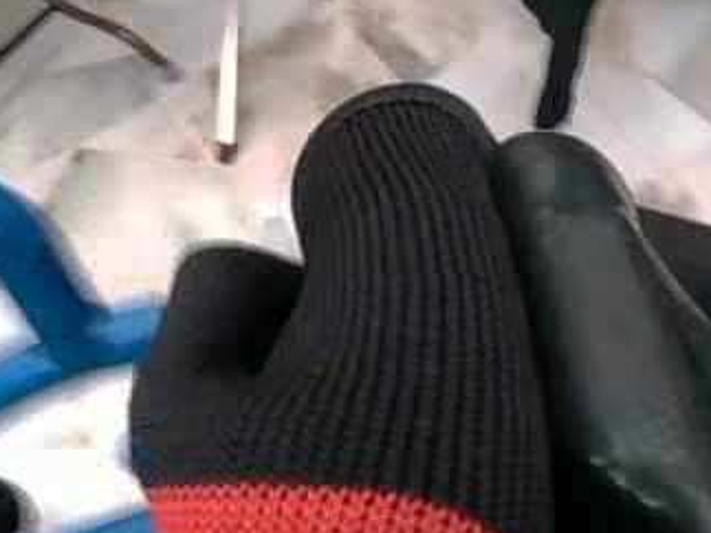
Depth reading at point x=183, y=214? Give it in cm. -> 125.4
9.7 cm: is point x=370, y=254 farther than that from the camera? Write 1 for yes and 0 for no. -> 0
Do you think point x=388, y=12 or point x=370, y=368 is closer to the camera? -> point x=370, y=368
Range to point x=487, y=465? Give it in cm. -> 6.9
